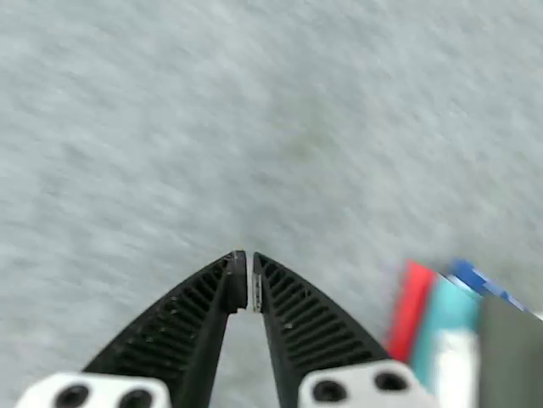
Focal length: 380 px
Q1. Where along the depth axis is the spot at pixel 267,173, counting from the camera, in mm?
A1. 270

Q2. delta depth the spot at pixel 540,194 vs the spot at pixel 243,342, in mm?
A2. 71

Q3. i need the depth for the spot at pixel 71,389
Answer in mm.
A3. 71

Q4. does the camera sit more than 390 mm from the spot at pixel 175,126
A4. no

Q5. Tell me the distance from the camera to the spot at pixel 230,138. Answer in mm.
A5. 267

